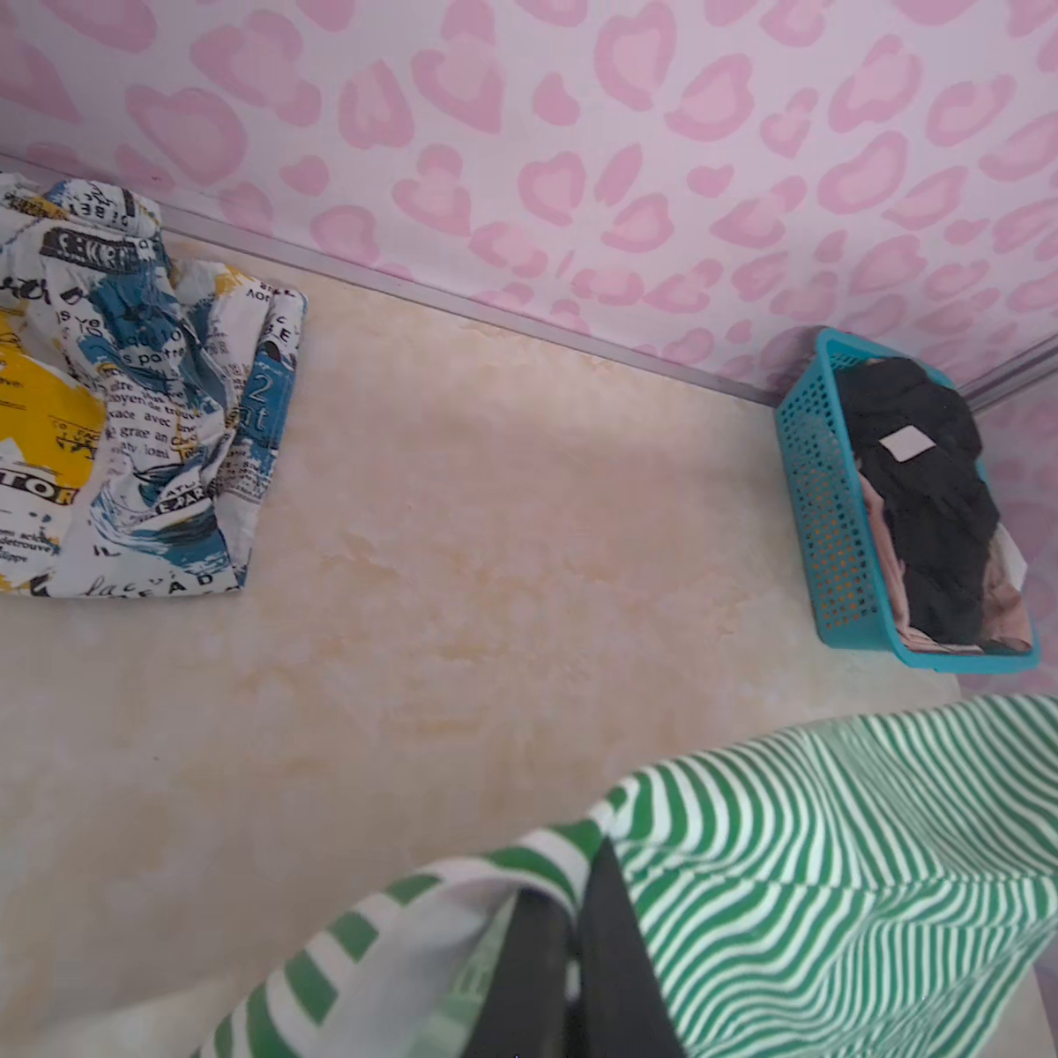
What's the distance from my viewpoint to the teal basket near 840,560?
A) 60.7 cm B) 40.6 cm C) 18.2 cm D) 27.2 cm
A) 60.7 cm
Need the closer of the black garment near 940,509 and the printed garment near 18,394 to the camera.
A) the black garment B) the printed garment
B) the printed garment
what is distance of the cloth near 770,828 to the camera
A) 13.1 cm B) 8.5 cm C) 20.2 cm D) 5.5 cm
A) 13.1 cm
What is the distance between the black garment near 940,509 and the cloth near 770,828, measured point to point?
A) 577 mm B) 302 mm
A) 577 mm
